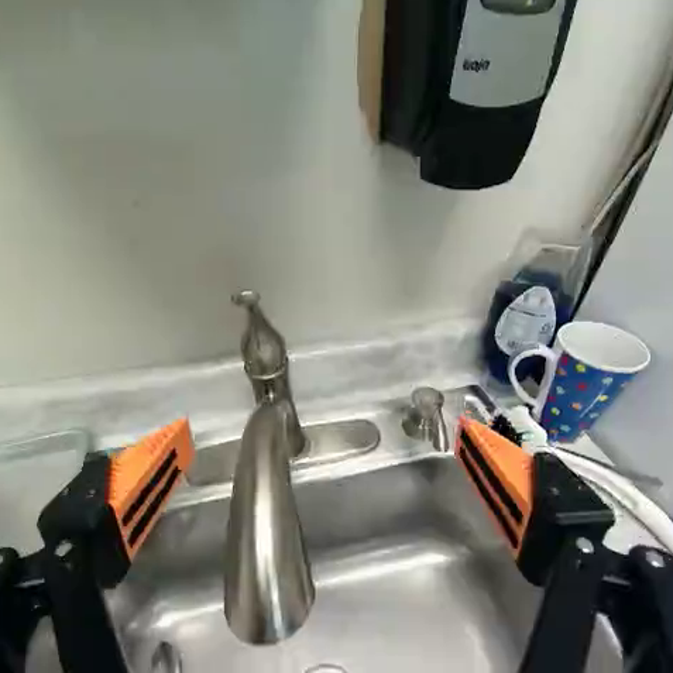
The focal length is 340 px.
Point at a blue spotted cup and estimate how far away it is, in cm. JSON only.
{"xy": [594, 361], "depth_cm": 37.1}
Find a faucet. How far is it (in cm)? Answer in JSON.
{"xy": [268, 587], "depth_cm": 17.5}
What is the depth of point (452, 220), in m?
0.40
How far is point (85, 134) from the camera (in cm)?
28.7
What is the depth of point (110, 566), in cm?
11.6
